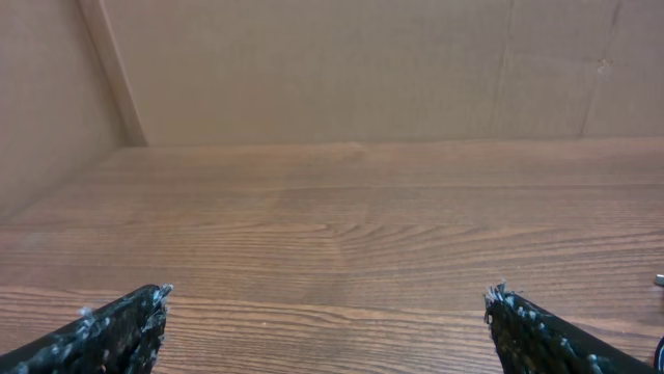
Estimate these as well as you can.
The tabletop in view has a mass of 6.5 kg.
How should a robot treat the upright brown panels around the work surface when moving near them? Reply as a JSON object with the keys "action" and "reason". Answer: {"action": "keep clear and avoid pushing against them", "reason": "they look thin and could bend or shift"}
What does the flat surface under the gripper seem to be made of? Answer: It seems to be made of wood, or something with a wood-grain finish.
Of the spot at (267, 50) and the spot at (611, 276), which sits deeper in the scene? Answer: the spot at (267, 50)
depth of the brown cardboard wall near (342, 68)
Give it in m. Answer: about 0.564 meters
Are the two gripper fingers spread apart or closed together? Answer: The two gripper fingers are spread apart.
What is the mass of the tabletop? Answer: The tabletop has a mass of 6.5 kg.
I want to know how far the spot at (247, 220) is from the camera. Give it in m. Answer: about 0.433 meters
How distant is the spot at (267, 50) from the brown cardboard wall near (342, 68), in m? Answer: about 0.131 meters
